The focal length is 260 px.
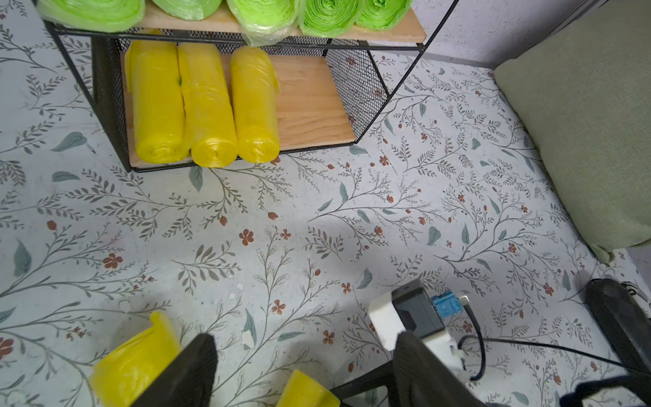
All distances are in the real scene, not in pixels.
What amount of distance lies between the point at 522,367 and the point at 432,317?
26.8cm

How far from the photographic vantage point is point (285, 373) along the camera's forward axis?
0.831 ft

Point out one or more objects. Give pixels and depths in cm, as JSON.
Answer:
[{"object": "floor rolls", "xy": [134, 367], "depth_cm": 18.0}]

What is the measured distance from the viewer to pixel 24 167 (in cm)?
23.6

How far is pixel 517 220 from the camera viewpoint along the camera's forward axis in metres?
0.450

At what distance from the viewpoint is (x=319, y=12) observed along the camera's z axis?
17.9cm

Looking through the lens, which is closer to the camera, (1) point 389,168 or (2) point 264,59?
(2) point 264,59

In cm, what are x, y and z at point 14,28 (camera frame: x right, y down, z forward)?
(-36.1, -19.1, 28.0)

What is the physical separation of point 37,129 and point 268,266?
10.67 inches

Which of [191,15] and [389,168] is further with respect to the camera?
[389,168]

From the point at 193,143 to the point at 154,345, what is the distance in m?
0.165

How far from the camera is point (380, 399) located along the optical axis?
0.275 metres

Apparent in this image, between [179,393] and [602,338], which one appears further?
[602,338]

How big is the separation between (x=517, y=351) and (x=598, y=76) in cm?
43.9

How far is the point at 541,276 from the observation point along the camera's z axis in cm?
42.2

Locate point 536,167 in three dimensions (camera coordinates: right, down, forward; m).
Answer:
(0.405, -0.065, 0.524)

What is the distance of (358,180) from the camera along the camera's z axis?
36.6cm

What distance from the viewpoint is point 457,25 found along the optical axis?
21.71 inches
